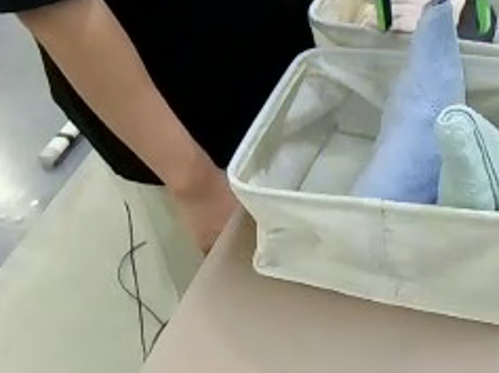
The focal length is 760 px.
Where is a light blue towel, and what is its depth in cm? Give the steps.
Position in the image: (491, 175)
Edges: (487, 121), (487, 209)
Size in pixels = 209 − 121 = 88 px
Real size ≈ 6.9 cm
Depth = focal length × real size / size in pixels = 760 × 6.9 / 88 = 59.6 cm
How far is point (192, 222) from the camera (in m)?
0.87
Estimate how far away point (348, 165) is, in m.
0.81
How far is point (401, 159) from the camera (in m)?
0.65
